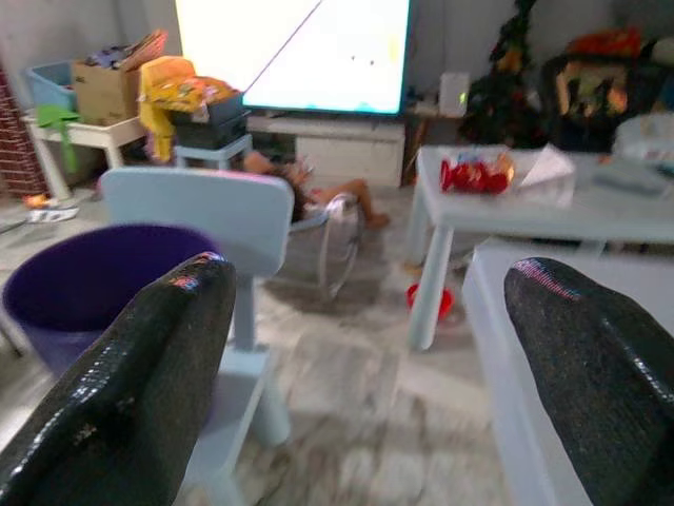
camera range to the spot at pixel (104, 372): 5.8 cm
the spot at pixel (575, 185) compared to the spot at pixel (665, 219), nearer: The spot at pixel (665, 219)
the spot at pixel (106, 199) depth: 82.8 cm
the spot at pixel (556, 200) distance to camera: 107.8 cm
